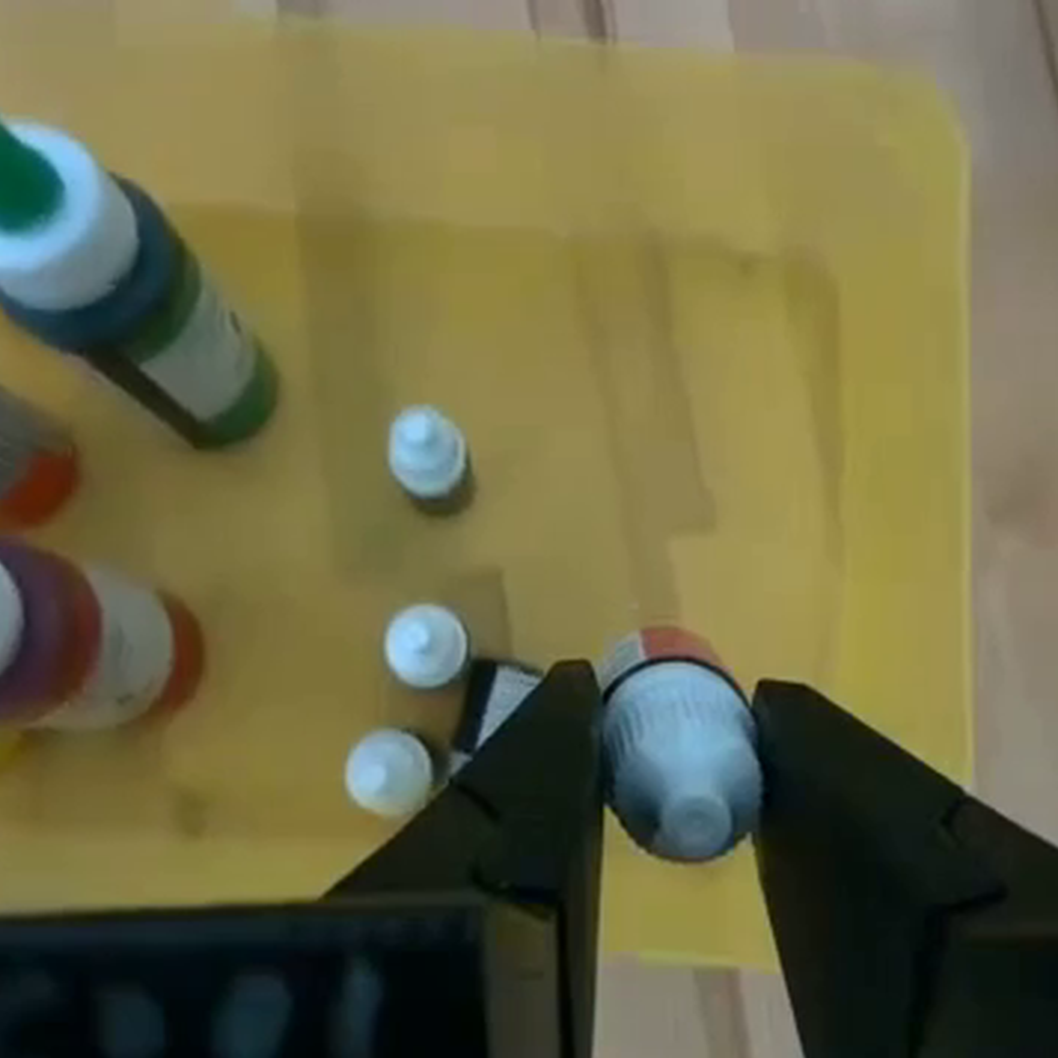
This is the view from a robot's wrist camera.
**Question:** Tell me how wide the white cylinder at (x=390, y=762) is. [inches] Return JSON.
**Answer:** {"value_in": 0.7}

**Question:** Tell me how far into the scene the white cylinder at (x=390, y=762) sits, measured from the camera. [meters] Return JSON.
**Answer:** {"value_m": 0.200}

